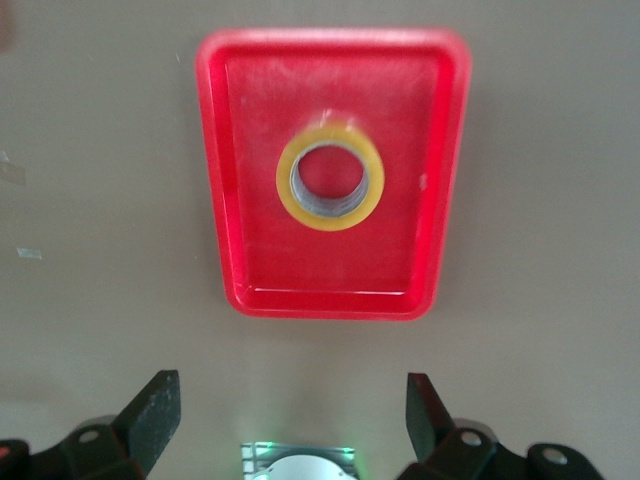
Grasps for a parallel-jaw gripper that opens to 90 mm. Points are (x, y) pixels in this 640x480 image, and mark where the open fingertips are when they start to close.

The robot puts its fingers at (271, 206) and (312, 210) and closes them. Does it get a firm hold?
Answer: No

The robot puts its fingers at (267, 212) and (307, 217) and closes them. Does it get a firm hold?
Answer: No

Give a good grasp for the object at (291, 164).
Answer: [[270, 166], [307, 170]]

